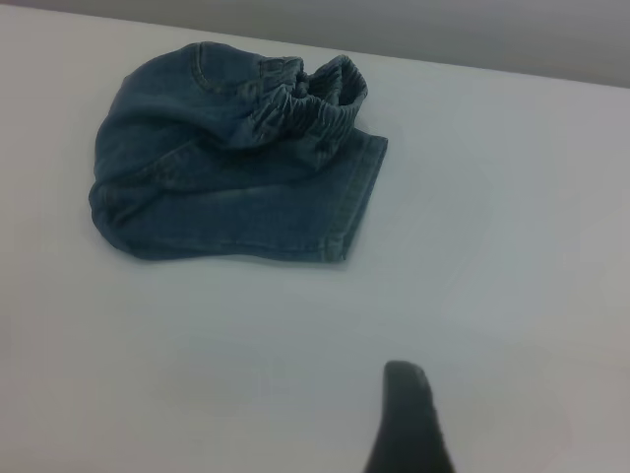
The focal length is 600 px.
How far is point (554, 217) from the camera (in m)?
0.586
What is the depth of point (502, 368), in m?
0.482
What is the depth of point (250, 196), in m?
0.573
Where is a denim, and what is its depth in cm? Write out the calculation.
Location: (232, 152)
Edges: (96, 142), (378, 171)
Span in pixels = √((378 − 96)² + (171 − 142)²) = 283 px
Physical span ≈ 28.3 cm
Depth = focal length × physical span ÷ span in pixels = 600 × 28.3 ÷ 283 = 60.0 cm
